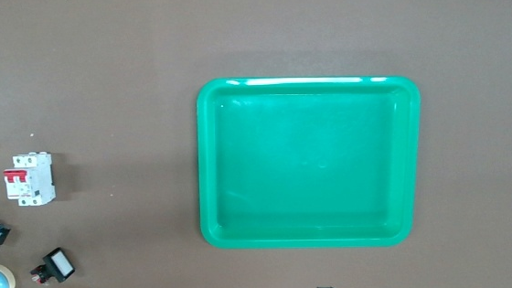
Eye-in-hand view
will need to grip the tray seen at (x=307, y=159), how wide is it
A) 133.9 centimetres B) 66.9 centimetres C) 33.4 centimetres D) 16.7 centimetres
C
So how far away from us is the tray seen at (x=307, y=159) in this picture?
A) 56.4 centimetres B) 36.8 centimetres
A
